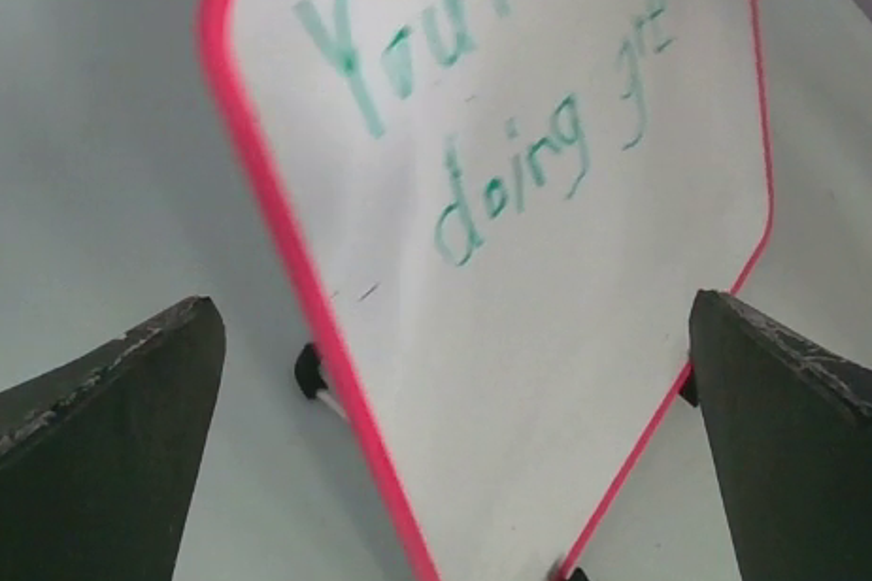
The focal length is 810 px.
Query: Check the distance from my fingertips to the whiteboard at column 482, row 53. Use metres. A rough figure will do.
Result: 0.13
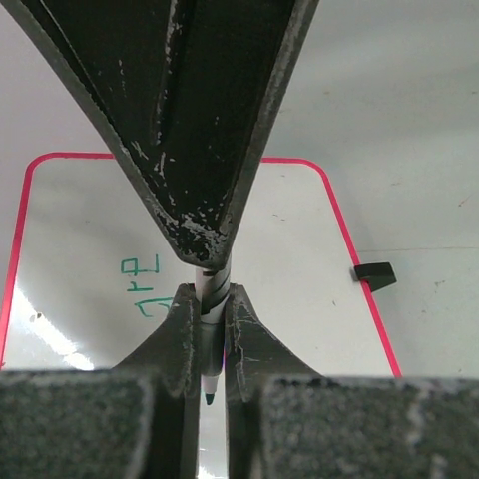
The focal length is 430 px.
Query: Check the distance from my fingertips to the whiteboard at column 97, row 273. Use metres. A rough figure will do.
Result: 0.19
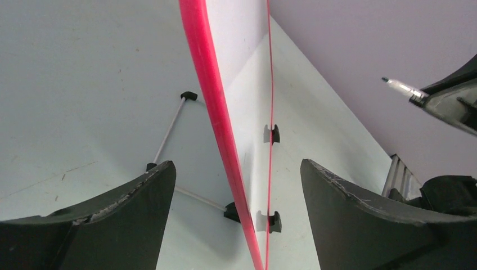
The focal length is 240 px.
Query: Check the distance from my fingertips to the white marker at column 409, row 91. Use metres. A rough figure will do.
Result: 0.21
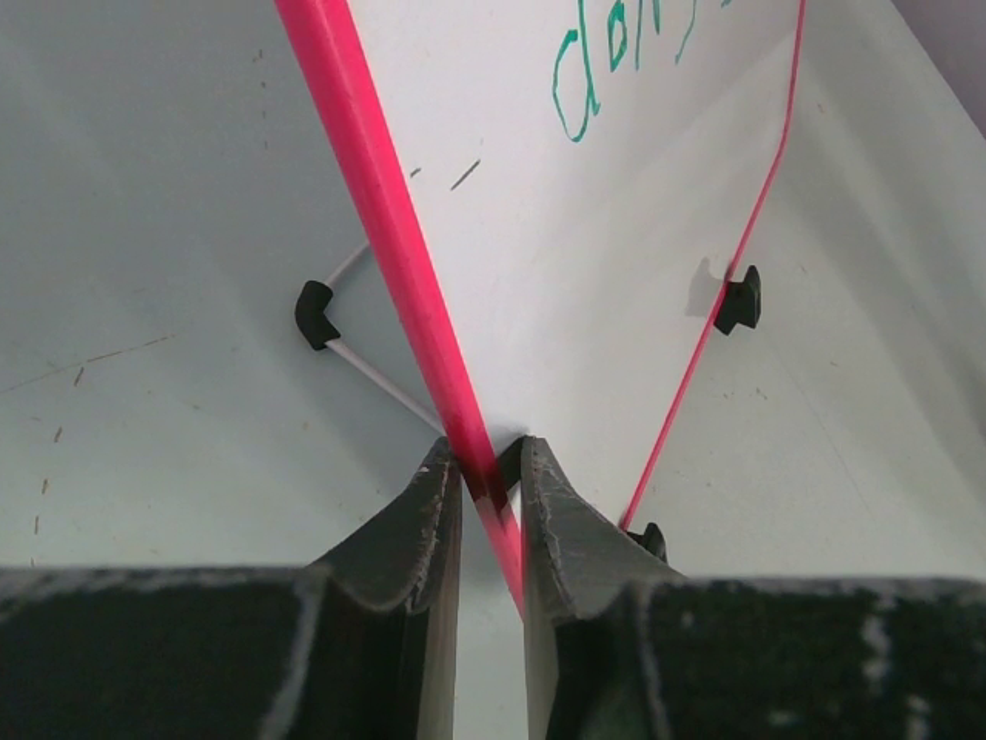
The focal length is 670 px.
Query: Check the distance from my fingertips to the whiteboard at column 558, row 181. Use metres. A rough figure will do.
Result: 0.06
